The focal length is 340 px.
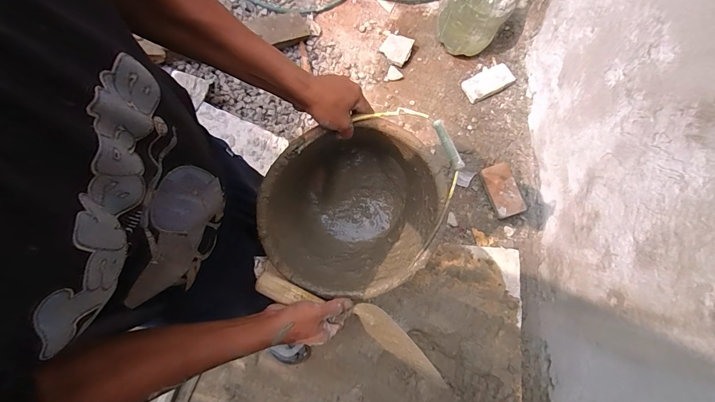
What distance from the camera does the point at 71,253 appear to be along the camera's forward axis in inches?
8.30

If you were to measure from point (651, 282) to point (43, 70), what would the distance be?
1.003 m

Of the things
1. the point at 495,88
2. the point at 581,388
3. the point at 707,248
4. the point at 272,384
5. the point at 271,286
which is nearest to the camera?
the point at 271,286

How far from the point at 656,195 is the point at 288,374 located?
114.6cm

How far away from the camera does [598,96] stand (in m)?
0.918

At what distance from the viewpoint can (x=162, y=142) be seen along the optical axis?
0.941ft

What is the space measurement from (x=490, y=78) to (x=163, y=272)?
1389mm

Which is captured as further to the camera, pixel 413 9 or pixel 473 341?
pixel 413 9

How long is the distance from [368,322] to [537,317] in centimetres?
87.4

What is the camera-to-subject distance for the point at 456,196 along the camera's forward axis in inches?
52.33

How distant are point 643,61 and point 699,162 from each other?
0.283 meters

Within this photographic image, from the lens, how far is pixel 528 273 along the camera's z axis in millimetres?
1196

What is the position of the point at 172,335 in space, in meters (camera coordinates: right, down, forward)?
(-0.217, 0.157, 0.396)

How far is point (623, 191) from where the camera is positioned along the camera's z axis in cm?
81.6

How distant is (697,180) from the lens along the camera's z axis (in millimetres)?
641

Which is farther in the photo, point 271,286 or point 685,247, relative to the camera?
point 685,247

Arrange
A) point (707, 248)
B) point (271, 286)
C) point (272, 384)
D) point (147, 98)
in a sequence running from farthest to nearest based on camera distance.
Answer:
point (272, 384), point (707, 248), point (271, 286), point (147, 98)

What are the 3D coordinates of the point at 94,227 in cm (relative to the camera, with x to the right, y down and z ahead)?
(-17.4, 1.8, 22.4)

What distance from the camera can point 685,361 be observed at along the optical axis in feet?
2.091

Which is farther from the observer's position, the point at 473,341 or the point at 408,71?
the point at 408,71

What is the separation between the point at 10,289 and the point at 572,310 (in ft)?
3.796

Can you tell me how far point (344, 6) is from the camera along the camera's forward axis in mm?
1462

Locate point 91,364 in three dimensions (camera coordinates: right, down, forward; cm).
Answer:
(-26.3, 16.3, 33.5)
